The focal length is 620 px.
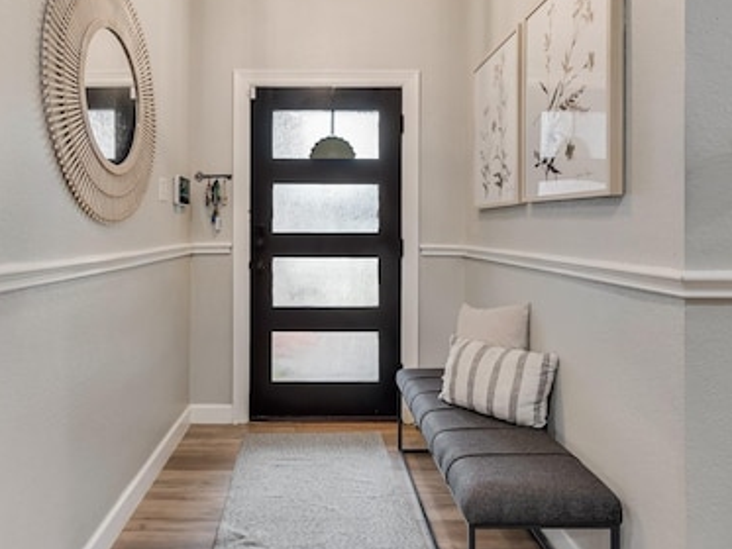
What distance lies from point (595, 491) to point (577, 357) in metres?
0.45

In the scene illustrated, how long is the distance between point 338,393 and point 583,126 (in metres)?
2.28

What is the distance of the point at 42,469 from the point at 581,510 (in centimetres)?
147

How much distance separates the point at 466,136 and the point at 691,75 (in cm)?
217

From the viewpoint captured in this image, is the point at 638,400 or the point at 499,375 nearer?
the point at 638,400

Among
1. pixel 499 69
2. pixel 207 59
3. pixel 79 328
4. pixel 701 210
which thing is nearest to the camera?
pixel 701 210

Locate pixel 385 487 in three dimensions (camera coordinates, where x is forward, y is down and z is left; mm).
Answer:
(2813, 935, -78)

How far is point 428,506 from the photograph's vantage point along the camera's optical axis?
264 centimetres

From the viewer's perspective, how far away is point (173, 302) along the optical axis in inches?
125

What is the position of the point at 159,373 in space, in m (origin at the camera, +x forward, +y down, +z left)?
(2.93, 0.47, 0.99)

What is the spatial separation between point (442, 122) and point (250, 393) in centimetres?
195

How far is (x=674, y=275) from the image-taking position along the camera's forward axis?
1.49 m

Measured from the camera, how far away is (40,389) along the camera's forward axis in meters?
1.65

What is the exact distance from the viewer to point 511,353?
7.84 feet

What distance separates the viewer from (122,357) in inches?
92.6

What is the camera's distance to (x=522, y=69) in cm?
248

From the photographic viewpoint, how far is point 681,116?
1.47 meters

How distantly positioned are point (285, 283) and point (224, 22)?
1562 millimetres

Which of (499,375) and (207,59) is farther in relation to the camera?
(207,59)

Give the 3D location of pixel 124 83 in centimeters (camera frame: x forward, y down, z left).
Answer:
(225, -73, 92)

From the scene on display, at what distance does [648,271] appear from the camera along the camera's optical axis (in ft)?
5.22

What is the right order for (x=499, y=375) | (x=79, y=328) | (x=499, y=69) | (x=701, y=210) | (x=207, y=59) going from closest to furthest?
(x=701, y=210)
(x=79, y=328)
(x=499, y=375)
(x=499, y=69)
(x=207, y=59)

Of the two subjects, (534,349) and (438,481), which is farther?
(438,481)
